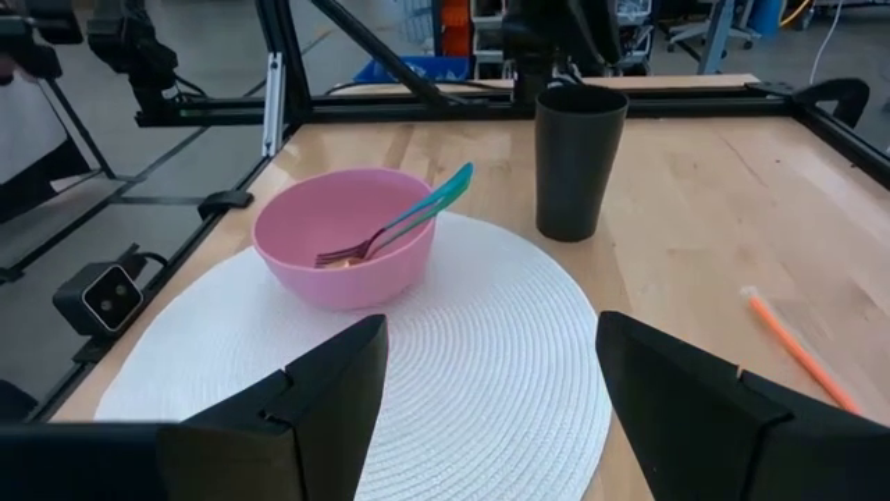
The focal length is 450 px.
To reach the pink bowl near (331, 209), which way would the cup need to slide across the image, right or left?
left
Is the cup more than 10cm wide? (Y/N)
N
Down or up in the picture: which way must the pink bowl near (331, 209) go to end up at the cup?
up
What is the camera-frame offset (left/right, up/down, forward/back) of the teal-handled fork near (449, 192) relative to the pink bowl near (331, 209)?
right by 10.8cm / up by 0.7cm / back by 6.5cm
